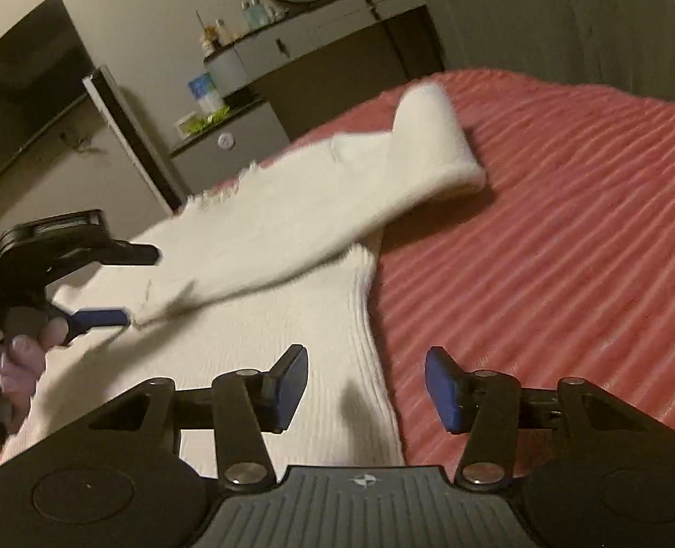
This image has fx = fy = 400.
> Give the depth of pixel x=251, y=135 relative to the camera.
4.4 ft
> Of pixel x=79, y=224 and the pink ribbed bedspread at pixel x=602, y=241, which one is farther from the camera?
Pixel x=79, y=224
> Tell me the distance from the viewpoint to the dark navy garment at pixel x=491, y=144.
I can't spot any dark navy garment.
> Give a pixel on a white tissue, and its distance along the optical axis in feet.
I can't answer that: there isn't a white tissue in the photo.
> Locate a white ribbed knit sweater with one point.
x=274, y=241
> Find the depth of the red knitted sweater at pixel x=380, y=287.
There isn't a red knitted sweater in this view.
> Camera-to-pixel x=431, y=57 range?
5.2 ft
